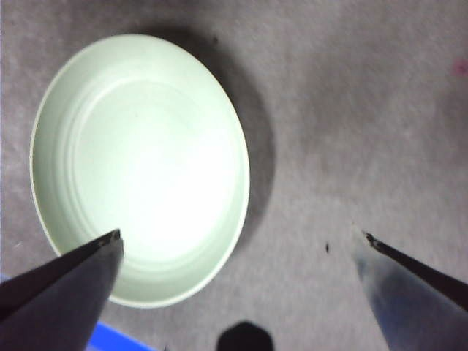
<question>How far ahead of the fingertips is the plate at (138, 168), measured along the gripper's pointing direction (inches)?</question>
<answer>That'd be 5.5 in.</answer>
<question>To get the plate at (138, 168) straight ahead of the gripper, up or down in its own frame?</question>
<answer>Move the gripper down.</answer>
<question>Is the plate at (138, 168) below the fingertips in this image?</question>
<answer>No.</answer>
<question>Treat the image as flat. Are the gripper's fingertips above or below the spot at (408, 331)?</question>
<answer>The gripper's fingertips appear above the spot at (408, 331) in the image.</answer>
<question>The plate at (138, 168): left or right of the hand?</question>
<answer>I'd say left.</answer>
